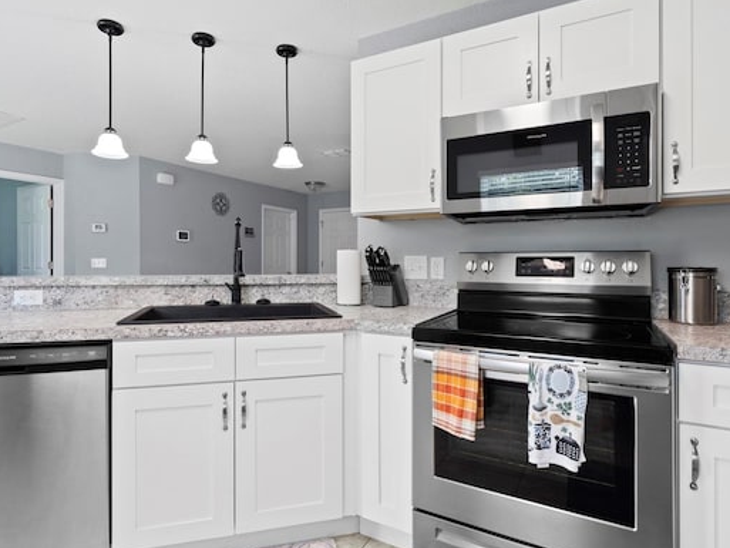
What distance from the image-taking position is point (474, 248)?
2.14 m

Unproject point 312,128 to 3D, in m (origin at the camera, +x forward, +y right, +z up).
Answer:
(4.16, -0.52, 1.42)

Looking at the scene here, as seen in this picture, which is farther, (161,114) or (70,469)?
(161,114)

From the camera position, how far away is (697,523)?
1.27 meters

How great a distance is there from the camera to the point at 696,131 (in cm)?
151

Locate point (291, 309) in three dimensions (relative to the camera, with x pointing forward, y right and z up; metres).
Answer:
(2.24, -0.39, -0.18)

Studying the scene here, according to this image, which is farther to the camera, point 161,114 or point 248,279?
point 161,114

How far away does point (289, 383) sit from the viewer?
1716mm

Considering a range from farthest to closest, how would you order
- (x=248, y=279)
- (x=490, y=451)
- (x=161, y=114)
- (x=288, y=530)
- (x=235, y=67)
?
1. (x=161, y=114)
2. (x=235, y=67)
3. (x=248, y=279)
4. (x=288, y=530)
5. (x=490, y=451)

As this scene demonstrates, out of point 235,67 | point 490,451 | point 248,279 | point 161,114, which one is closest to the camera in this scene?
point 490,451

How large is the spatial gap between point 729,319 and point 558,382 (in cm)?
87

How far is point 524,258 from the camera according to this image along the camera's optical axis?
1.93 meters

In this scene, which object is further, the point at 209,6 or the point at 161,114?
the point at 161,114

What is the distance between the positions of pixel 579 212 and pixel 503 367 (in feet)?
2.56

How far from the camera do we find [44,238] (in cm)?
498

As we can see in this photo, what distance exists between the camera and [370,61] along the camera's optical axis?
206cm

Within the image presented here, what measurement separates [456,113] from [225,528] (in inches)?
76.3

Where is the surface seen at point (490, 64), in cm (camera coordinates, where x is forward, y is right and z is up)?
(181, 52, 88)

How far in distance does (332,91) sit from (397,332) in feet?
7.42

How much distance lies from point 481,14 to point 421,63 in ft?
1.54

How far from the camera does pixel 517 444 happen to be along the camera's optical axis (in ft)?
4.73

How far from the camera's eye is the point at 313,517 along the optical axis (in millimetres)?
1768

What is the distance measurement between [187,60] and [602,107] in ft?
7.80
